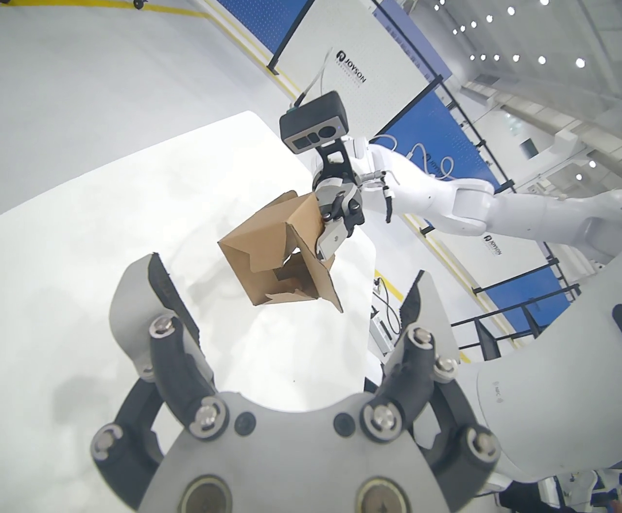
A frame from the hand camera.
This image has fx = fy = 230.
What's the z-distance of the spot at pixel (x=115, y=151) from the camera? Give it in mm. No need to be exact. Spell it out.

Nine hundred ninety-eight millimetres

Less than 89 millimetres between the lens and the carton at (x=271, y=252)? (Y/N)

N

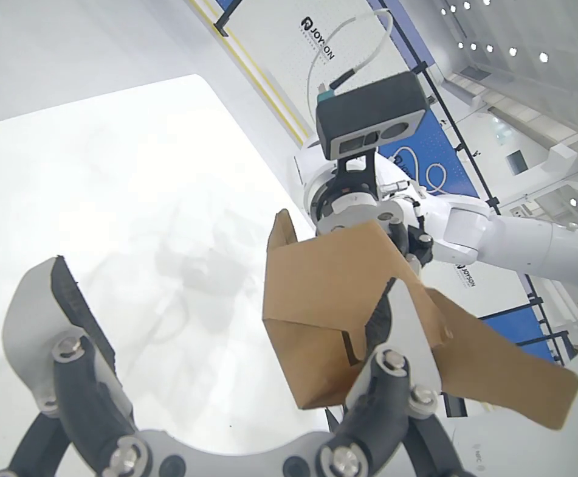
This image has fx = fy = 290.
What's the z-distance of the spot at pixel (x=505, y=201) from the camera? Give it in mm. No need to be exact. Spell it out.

Four thousand nine hundred sixty-one millimetres

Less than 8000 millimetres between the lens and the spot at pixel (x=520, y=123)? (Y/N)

Y

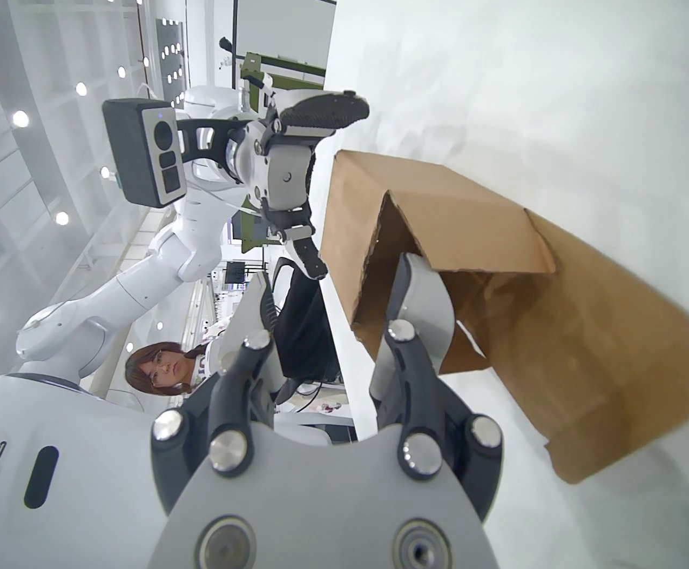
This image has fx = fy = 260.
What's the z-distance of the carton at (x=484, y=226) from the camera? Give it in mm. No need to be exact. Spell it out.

One hundred thirteen millimetres

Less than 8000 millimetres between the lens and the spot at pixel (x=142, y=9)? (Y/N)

Y

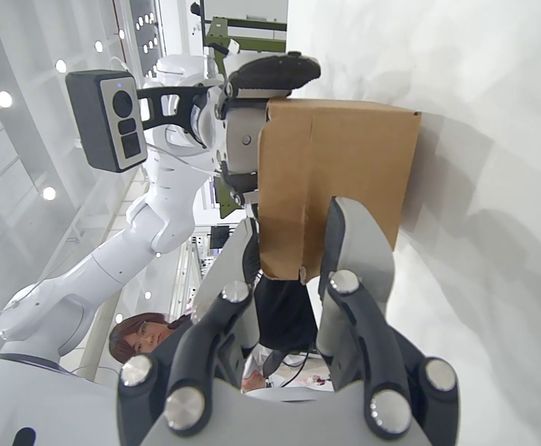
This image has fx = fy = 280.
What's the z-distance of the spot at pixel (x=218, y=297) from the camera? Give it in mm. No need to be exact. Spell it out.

Ninety millimetres

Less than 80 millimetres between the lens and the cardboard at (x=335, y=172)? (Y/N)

N

